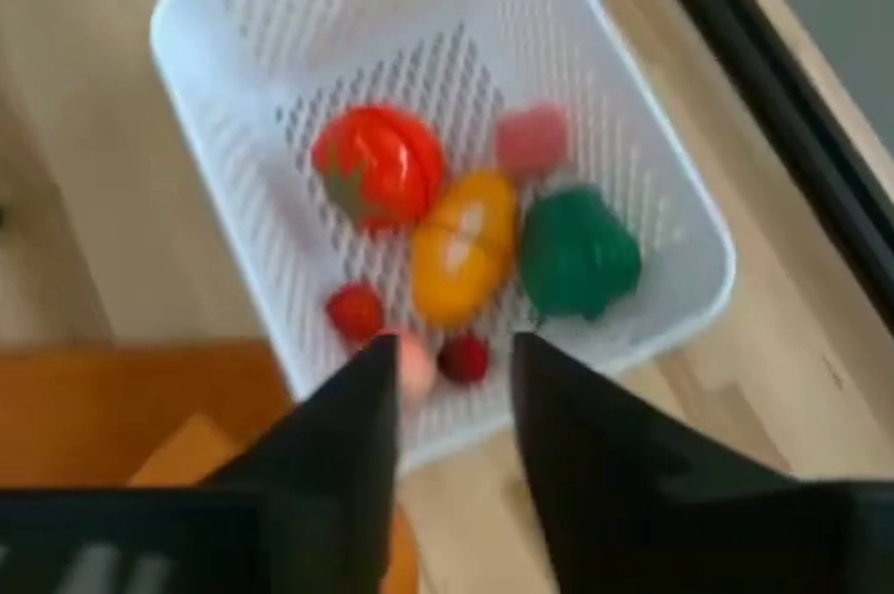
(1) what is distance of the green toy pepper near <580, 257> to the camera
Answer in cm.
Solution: 24.2cm
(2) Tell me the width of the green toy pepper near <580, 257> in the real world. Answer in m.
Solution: 0.045m
